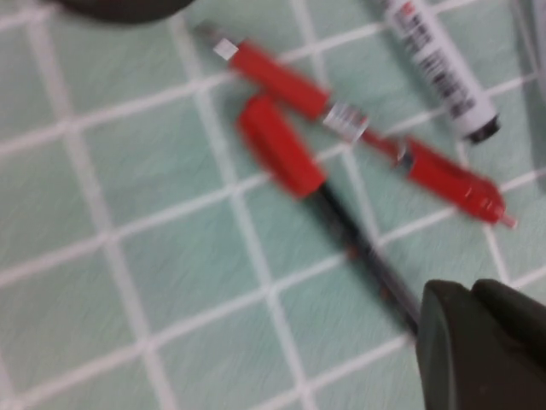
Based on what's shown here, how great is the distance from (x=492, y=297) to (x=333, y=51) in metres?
0.126

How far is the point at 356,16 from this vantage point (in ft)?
0.665

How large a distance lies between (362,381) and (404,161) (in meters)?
0.084

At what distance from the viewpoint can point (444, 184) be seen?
195 millimetres

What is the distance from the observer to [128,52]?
0.184 metres

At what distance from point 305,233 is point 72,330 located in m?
0.088

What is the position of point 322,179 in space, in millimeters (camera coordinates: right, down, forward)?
(19, -11, 183)

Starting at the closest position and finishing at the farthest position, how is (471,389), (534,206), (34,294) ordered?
(471,389), (34,294), (534,206)

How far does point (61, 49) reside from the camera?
17.9 centimetres

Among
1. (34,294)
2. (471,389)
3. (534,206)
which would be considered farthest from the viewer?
(534,206)

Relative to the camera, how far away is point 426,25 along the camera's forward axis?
19.1 centimetres

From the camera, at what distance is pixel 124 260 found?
17.9cm

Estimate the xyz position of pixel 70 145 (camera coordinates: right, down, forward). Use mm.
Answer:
(-67, -23, 178)

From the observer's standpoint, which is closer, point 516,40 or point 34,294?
point 34,294

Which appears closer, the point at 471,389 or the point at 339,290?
the point at 471,389

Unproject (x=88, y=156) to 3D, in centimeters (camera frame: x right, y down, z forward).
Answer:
(-6.2, -1.9, 17.9)

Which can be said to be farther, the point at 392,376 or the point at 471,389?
the point at 392,376

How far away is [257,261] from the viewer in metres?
0.189

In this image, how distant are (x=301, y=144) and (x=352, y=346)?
7.8cm

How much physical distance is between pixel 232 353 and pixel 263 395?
19 mm

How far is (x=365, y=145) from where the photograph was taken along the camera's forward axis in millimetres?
200

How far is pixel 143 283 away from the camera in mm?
180

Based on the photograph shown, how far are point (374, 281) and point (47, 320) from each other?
11.5 cm
